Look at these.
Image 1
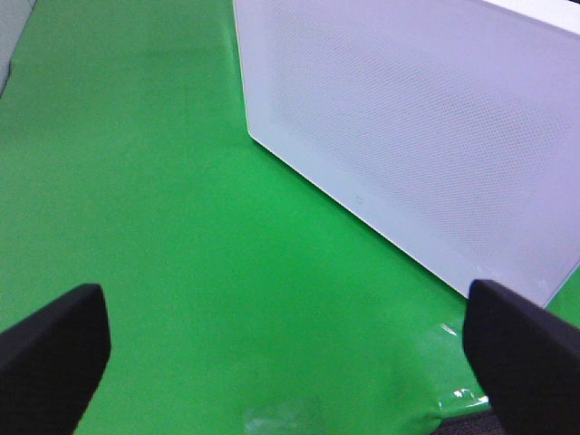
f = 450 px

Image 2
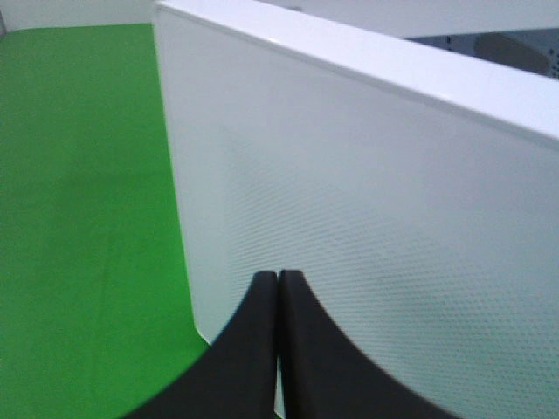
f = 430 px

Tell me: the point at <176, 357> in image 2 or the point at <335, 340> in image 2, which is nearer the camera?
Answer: The point at <335, 340> in image 2
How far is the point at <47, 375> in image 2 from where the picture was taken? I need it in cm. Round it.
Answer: 32 centimetres
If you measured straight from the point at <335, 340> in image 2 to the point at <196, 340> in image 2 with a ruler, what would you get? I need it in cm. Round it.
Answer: 29 centimetres
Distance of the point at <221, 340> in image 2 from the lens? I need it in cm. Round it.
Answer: 8 centimetres
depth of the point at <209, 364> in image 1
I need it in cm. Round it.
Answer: 37 centimetres
